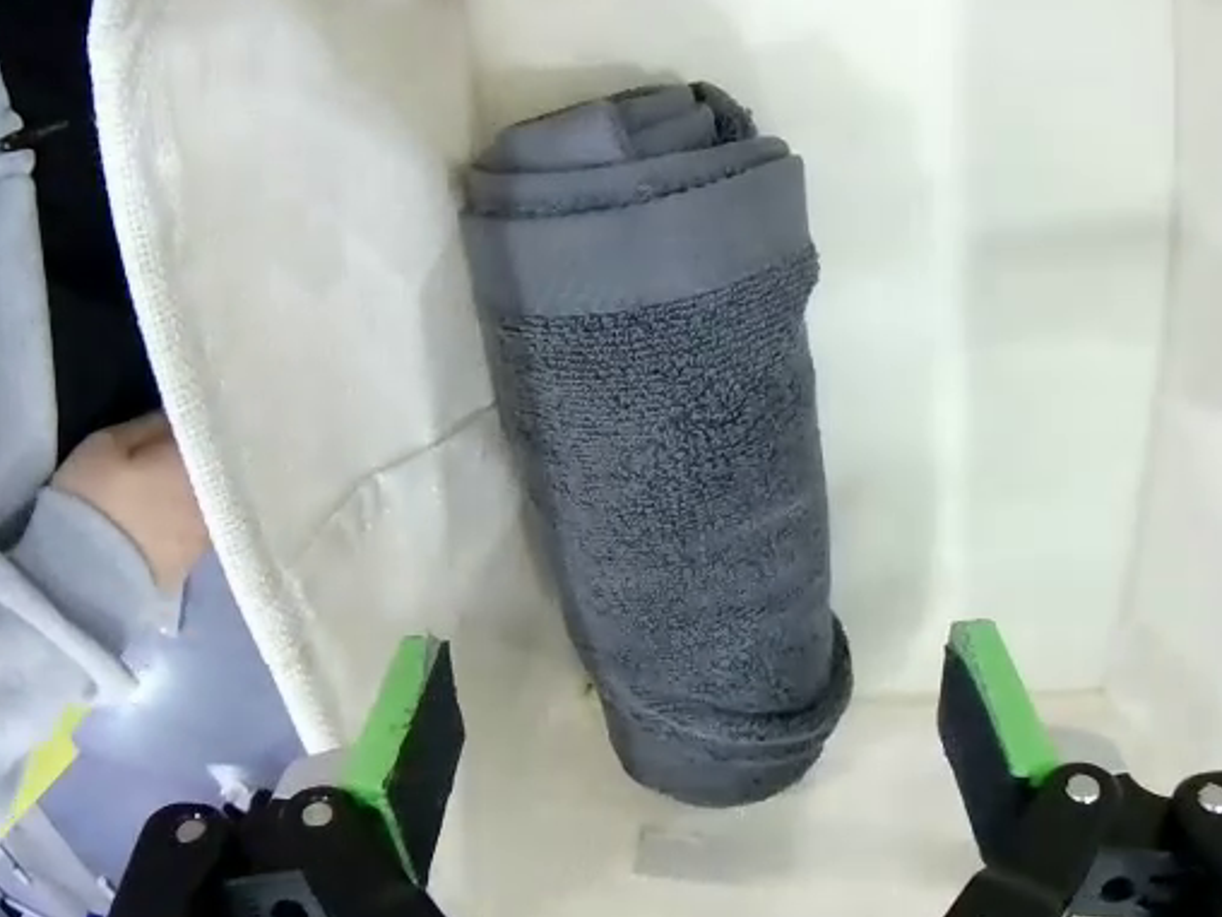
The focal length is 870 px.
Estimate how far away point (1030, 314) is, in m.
0.236
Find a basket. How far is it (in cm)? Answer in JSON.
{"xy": [277, 297], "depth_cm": 16.2}
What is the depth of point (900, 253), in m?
0.236
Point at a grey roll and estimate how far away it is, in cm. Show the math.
Position in the image: (665, 516)
Opposite edges: (519, 474), (816, 425)
Span in the image = √((816 − 519)² + (474 − 425)²) = 301 px
True span ≈ 7.5 cm
Distance = focal length × true span / span in the image = 870 × 7.5 / 301 = 21.7 cm
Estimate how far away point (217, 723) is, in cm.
186.1
